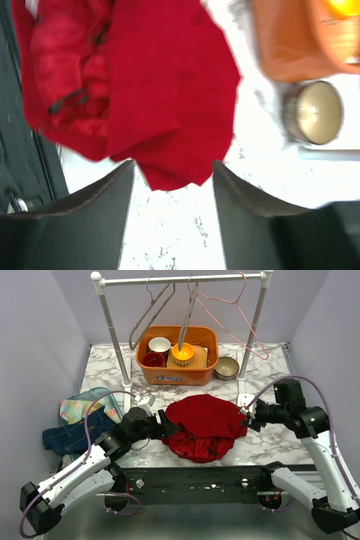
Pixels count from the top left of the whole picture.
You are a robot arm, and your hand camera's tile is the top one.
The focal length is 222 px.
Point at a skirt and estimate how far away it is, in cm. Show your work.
Location: (151, 84)
Opposite edges: (22, 95), (236, 95)
Apparent size = 236 − 22 = 214 px
True size ≈ 31.7 cm
Distance = focal length × true size ÷ apparent size = 222 × 31.7 ÷ 214 = 32.9 cm
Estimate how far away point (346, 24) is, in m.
0.47
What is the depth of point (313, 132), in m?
0.47
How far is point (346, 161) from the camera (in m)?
0.38
